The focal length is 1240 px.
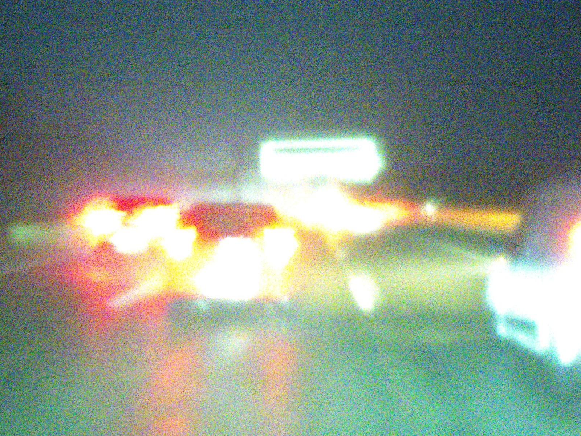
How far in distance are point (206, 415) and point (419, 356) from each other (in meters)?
3.72

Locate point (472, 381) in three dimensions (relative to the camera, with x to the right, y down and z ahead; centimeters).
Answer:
(157, 140, 1068)

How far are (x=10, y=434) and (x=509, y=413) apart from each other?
3587 millimetres

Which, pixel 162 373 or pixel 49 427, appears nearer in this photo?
pixel 49 427

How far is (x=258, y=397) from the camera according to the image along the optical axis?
32.5 ft

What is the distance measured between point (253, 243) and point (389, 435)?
6225mm

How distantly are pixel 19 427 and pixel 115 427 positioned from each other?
2.14 ft

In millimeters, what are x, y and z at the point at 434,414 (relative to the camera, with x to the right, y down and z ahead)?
(1035, 1401, 8956)

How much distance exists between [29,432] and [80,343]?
532cm

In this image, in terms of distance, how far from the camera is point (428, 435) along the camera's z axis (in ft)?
27.4

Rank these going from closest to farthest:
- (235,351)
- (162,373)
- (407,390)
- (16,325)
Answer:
(407,390), (162,373), (235,351), (16,325)

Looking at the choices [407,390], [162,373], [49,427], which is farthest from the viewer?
[162,373]

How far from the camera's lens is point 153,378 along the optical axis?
1094cm

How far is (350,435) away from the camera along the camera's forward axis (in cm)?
823

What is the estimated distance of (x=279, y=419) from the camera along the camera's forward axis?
889cm

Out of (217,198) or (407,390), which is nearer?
(407,390)

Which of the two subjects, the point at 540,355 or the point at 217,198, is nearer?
the point at 540,355

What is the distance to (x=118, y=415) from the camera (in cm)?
903

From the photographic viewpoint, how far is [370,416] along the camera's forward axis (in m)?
9.08

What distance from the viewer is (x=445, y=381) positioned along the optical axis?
34.8 feet

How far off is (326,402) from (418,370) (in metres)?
1.70

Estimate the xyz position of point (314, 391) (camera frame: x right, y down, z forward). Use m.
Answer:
(0.20, 1.42, 10.27)

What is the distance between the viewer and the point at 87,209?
27150 millimetres
